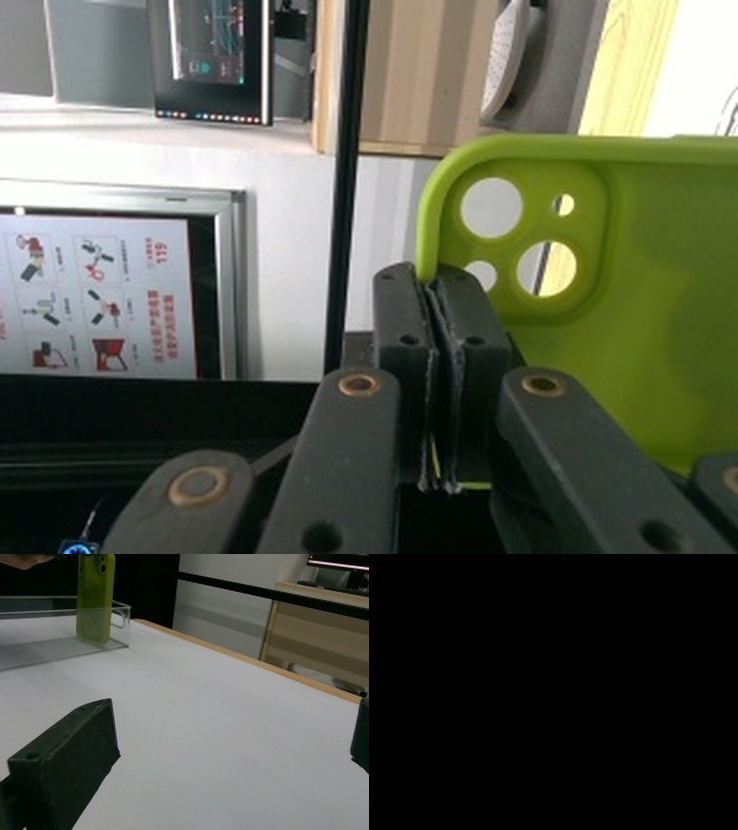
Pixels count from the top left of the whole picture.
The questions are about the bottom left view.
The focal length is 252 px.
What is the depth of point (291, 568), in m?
1.462
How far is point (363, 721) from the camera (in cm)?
8.6
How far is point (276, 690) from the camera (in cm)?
39.0
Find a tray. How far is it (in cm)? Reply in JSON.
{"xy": [38, 649], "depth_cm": 35.1}
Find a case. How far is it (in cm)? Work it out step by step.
Location: (95, 601)
Endpoints: (77, 598), (112, 599)
Apparent size = sqrt((112 - 77)**2 + (599 - 598)**2) = 35 px
Real size ~ 6.2 cm
Depth = focal length * real size / apparent size = 252 * 6.2 / 35 = 44.6 cm
